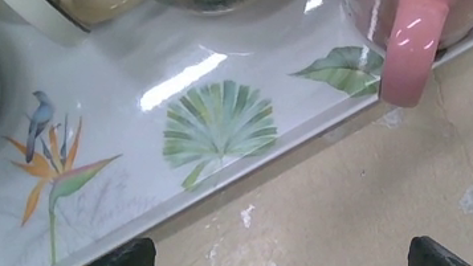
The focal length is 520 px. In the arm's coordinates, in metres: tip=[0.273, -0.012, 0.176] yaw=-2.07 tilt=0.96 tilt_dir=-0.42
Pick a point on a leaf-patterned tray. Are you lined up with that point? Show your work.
Leaf-patterned tray: at (123, 126)
Going straight down, the gripper lands at: (322, 237)
Gap right in the picture ≈ -0.121 m
Gap up in the picture ≈ 0.068 m
Picture right, in the arm's axes = (cos(yaw), sin(yaw)) = (cos(-2.07), sin(-2.07)) = (-0.479, -0.878)
Picture up, in the arm's axes = (-sin(yaw), cos(yaw)) = (0.878, -0.479)
Move = gap right * picture right + gap up * picture up = -0.121 * (-0.479, -0.878) + 0.068 * (0.878, -0.479) = (0.118, 0.074) m
Target = tip + move = (0.273, -0.012) + (0.118, 0.074) = (0.391, 0.062) m
Distance to move = sqrt(0.118^2 + 0.074^2) = 0.139 m
Lined up (within 0.02 m)? 0.139 >= 0.02, so no
